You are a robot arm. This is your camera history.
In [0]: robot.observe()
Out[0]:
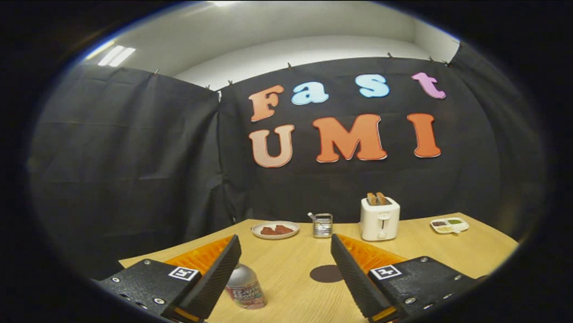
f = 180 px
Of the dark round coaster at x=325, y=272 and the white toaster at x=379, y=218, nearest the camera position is the dark round coaster.
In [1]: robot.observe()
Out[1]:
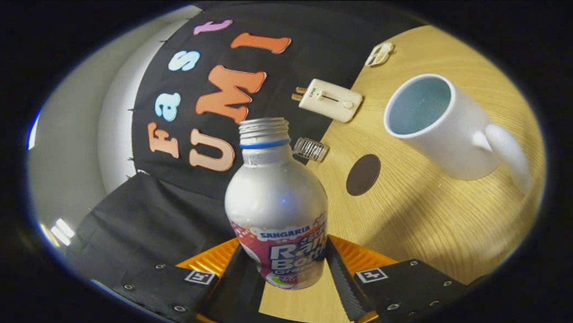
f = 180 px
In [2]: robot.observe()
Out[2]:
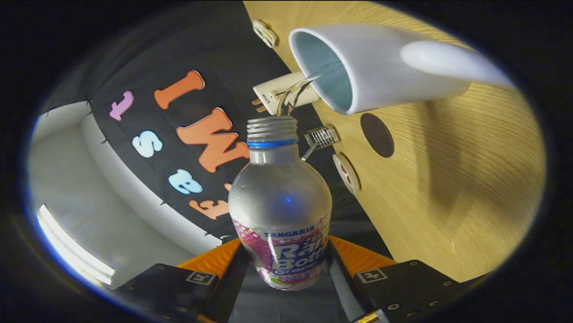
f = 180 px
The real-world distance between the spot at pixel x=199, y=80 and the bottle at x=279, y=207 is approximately 87.3 cm.
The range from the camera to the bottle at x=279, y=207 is 8.9 cm.
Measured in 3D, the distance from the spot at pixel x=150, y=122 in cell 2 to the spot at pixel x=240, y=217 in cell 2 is 102.5 cm.
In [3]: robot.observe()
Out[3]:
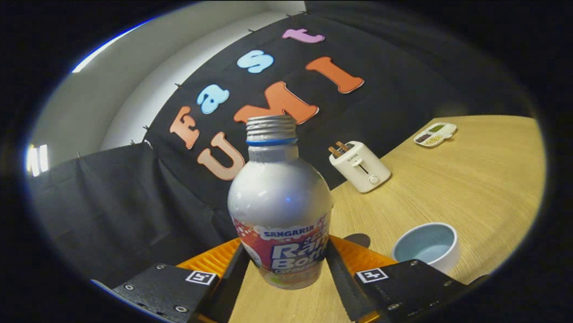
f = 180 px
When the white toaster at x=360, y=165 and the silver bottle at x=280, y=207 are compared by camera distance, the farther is the white toaster.
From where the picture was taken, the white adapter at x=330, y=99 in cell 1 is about 49.4 cm away.
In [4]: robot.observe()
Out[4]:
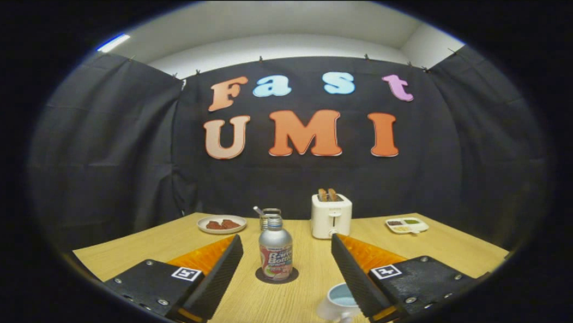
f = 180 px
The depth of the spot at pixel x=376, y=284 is 5.7 cm.
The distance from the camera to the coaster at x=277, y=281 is 31.2 cm.
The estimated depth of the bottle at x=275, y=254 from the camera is 30.9 cm.
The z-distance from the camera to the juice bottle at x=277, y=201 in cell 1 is 9.0 cm.
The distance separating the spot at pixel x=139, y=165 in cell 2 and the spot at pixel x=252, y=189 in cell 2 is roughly 123.9 cm.
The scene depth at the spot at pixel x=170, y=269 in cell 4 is 6.0 cm.
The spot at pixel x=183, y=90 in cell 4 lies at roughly 118.4 cm from the camera.
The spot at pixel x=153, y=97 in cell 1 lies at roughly 83.6 cm from the camera.
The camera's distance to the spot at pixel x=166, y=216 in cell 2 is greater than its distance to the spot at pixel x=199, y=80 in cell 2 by 66.0 cm.
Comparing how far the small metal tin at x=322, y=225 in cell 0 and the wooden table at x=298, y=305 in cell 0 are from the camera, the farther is the small metal tin.
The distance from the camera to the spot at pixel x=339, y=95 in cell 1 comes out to 48.4 cm.
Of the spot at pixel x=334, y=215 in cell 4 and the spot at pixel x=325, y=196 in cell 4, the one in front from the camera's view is the spot at pixel x=334, y=215 in cell 4.
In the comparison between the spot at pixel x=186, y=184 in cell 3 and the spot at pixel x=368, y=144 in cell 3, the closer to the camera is the spot at pixel x=368, y=144 in cell 3.
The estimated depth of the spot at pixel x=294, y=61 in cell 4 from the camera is 99.3 cm.
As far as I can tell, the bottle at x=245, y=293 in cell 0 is 22.4 cm from the camera.
